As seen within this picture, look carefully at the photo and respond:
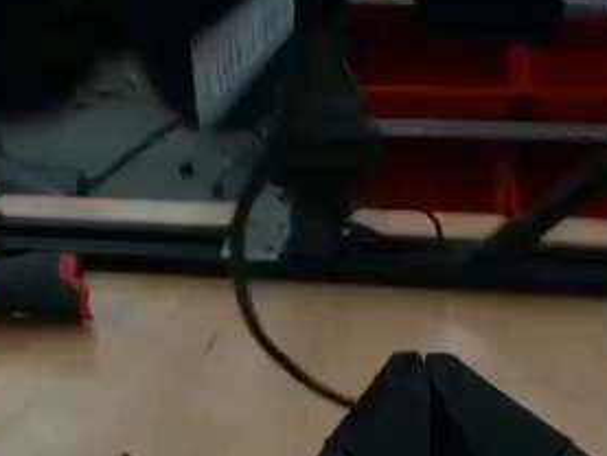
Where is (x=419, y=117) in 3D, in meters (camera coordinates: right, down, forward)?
(0.314, -0.295, 1.903)

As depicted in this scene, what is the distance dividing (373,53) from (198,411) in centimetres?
165.1

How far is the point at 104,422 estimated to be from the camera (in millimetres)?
443

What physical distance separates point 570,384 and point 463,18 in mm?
344

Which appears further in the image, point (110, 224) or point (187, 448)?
point (110, 224)

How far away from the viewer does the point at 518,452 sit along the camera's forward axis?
70 mm

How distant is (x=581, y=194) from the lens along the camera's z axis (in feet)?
1.851

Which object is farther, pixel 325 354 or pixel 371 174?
pixel 371 174

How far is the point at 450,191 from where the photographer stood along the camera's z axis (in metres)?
1.993

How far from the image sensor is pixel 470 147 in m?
1.962

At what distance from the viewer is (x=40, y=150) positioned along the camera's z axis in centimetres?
376.1

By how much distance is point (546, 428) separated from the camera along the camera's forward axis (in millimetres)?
76

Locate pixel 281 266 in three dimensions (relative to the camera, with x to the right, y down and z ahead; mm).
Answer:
(-18, 34, 622)

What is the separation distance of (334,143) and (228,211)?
245 mm

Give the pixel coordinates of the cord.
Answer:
[253, 303]

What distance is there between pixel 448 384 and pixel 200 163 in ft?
11.819

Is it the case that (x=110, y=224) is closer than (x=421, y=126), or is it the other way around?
(x=110, y=224)

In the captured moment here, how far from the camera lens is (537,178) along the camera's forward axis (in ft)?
6.398
